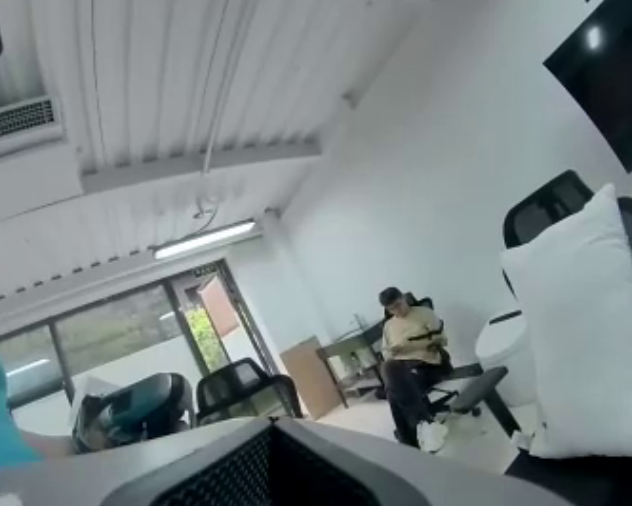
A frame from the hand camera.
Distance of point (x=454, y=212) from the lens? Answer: Somewhere near 2.23 meters.
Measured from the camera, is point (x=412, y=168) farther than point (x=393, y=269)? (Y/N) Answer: N
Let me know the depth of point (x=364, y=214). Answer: Around 2.92 meters.
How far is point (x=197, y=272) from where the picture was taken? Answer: It's 3.88 meters away.
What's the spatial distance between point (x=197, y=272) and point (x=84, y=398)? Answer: Best guess: 3.95 meters.
